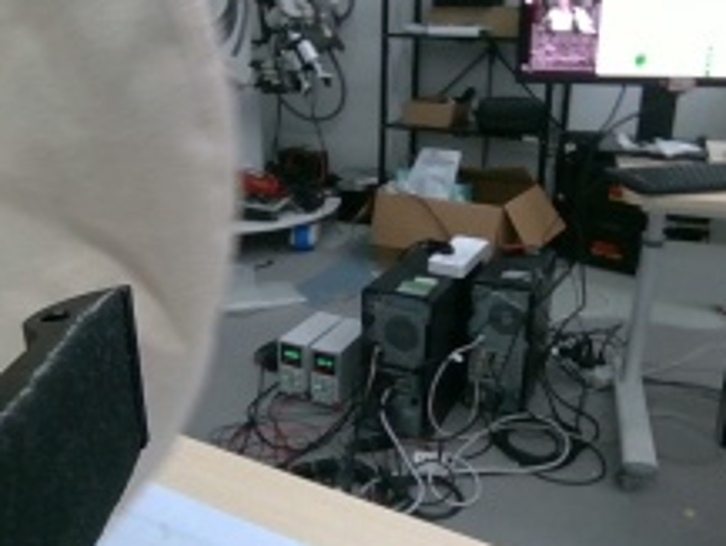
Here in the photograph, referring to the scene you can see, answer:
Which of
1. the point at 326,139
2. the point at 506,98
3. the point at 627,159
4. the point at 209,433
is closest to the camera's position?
the point at 627,159

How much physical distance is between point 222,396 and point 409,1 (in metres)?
2.193

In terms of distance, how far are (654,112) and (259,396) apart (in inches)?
46.23

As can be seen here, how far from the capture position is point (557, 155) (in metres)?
2.771

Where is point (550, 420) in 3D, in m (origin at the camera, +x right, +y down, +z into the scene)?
(0.456, 0.360, 1.768)

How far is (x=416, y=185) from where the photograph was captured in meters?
2.753

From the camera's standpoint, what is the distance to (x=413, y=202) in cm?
268.0

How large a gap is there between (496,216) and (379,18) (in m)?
1.273

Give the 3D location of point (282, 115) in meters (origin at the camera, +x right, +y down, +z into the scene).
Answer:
(-0.399, -0.777, 3.628)

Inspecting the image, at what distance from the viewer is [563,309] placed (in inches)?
96.64

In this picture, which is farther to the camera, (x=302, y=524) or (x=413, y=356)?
(x=413, y=356)

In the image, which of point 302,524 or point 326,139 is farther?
point 326,139

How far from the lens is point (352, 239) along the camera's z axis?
3191 millimetres

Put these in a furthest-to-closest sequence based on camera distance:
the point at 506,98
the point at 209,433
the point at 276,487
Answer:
the point at 506,98 > the point at 209,433 > the point at 276,487

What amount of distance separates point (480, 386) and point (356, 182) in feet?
5.826

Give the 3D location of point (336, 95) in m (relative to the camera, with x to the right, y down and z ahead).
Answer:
(-0.128, -0.840, 3.483)

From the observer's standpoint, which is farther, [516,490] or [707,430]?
[707,430]

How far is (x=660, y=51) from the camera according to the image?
1.542 metres

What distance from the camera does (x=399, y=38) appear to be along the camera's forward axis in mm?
3297

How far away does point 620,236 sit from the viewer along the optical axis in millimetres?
2681

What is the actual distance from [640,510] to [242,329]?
1.277 metres

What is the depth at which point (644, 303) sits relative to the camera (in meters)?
1.750

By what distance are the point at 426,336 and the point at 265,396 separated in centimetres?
51.5
